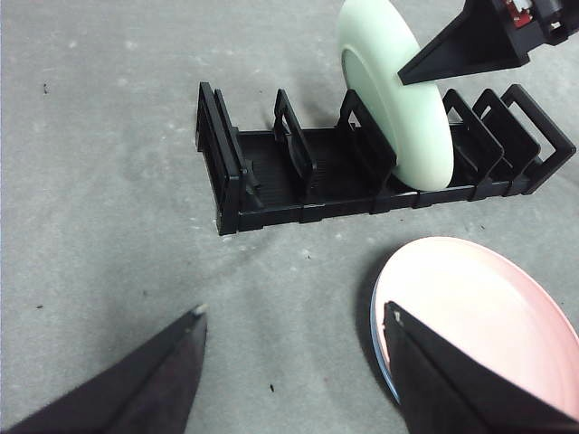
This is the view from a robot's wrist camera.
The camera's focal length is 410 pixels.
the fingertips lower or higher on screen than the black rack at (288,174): lower
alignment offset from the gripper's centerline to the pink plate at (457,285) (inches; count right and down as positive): 6.1, 5.2
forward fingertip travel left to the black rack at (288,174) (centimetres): 31.3
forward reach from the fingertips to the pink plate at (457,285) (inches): 9.8
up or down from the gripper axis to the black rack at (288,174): down
